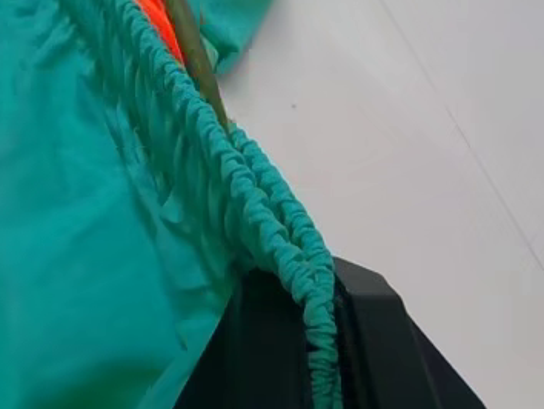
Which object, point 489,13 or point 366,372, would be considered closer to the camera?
point 366,372

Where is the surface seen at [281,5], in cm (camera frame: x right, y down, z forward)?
(0.5, -10.4, 32.0)

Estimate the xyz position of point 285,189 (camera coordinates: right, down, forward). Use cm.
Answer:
(0.2, -0.2, 8.5)

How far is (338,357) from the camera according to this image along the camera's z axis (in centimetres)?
7.0

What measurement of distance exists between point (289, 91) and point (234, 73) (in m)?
0.03

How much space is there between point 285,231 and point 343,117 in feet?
0.78

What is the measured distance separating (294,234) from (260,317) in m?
0.01

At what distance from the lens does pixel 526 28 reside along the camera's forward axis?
1.296 ft

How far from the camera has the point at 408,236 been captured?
0.983ft

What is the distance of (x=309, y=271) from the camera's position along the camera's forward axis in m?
0.08

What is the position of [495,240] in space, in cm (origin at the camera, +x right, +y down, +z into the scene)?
(11.6, 1.9, 32.0)

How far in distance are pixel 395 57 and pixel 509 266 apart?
12.8cm

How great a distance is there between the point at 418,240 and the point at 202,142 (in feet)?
0.74

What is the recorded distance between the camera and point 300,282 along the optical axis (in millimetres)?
74

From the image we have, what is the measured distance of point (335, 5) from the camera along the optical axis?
0.34 m

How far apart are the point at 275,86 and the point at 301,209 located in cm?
22.3

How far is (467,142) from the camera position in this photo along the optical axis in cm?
33.9

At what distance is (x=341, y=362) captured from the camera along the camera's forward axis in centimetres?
6.9

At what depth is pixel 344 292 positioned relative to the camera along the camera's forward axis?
0.241ft
